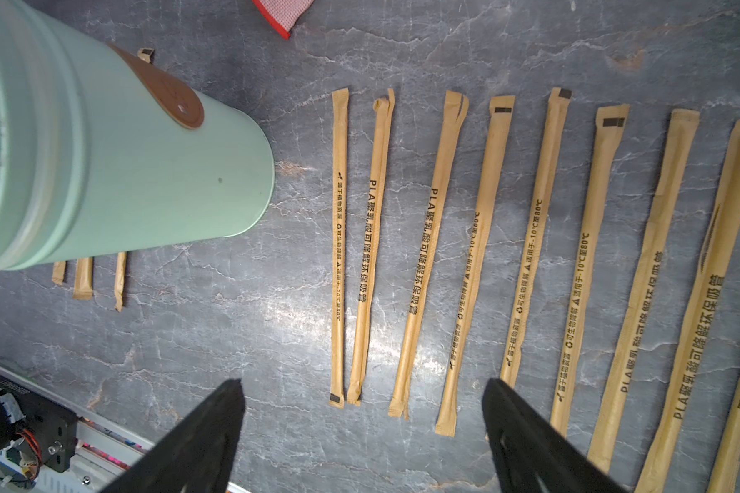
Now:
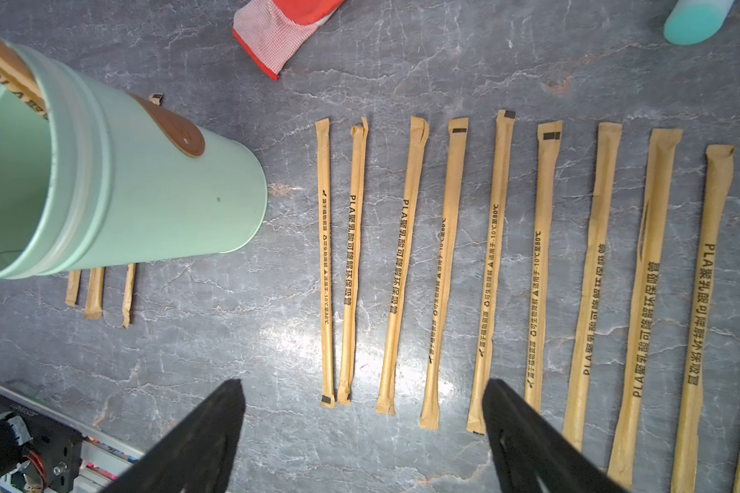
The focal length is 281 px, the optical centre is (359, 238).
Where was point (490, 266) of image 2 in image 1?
[526, 269]
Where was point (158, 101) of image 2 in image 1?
[149, 58]
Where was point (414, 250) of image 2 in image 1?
[440, 246]
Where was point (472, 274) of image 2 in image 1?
[504, 276]
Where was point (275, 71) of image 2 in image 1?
[286, 27]
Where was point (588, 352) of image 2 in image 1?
[629, 368]
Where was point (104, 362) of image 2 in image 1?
[97, 345]
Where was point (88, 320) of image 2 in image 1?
[78, 300]
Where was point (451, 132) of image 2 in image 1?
[492, 112]
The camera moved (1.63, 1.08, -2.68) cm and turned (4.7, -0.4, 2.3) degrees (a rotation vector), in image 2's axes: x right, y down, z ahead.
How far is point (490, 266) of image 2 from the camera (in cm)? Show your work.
Same point in image 1: (526, 269)
Lens distortion: small
Without the rotation = (526, 269) rotated by (-4.7, 0.4, -2.3) degrees = (532, 286)
Parallax in x = 532 - 490 = 42 px
Pixels from centre = 532 - 359 = 173 px
Depth = (focal length · move right - pixels from centre · move ahead) / parallax = (281 · 1.63 - 173 · (-2.68)) / 42 = (458.03 - (-463.64)) / 42 = 921.67 / 42 = 21.9 cm
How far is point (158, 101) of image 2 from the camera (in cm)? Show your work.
Same point in image 1: (149, 58)
Lens distortion: small, but non-square pixels can throw off triangulation
Estimated depth ≈ 29.2 cm
